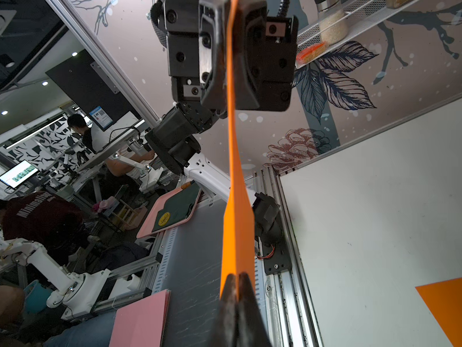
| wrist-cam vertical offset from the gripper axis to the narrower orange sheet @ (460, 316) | Down by 24 cm |
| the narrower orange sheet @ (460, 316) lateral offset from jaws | Right by 35 cm |
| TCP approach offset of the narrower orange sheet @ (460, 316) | 12 cm |
